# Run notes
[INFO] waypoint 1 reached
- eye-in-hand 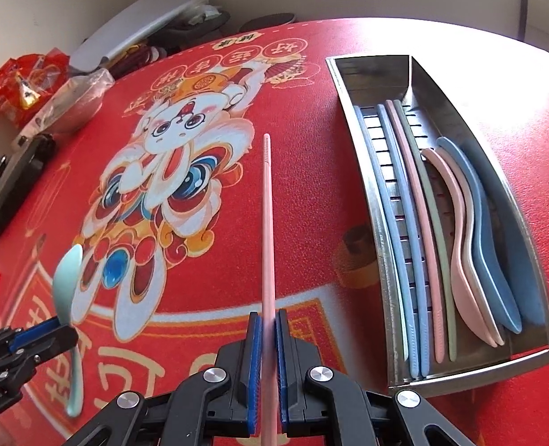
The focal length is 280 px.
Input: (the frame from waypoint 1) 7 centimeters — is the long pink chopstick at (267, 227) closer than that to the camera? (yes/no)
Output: no
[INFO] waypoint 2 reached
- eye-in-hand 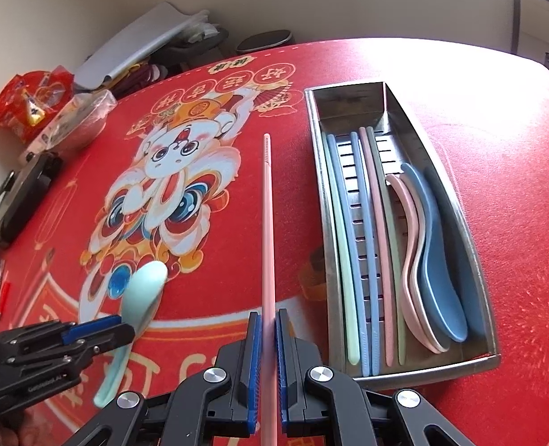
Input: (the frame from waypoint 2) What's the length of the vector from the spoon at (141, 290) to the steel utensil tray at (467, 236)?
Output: Just about 24.6 centimeters.
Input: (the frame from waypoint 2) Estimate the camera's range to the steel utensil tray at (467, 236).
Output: It's about 14.0 centimeters away.
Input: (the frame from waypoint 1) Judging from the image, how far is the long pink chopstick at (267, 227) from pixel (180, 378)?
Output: Estimated: 11.3 centimeters.
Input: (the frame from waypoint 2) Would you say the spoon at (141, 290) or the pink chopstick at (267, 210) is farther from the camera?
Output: The spoon is more distant.
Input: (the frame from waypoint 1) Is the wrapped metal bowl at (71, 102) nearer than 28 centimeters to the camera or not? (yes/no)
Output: no
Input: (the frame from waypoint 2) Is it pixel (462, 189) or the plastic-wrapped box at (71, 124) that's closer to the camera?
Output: Pixel (462, 189) is in front.
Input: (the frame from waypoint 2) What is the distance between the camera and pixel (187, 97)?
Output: 45.7 centimeters.
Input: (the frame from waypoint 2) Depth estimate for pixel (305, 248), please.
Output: 21.3 centimeters, roughly.
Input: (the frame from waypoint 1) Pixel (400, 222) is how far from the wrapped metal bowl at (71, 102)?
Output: They're about 60.6 centimeters apart.
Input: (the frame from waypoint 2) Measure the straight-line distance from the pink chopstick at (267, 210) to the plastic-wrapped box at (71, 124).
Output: Around 60.0 centimeters.
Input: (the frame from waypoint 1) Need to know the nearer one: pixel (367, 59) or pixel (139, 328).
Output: Pixel (139, 328) is nearer.
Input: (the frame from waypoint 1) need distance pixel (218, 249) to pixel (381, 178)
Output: Roughly 12.9 centimeters.
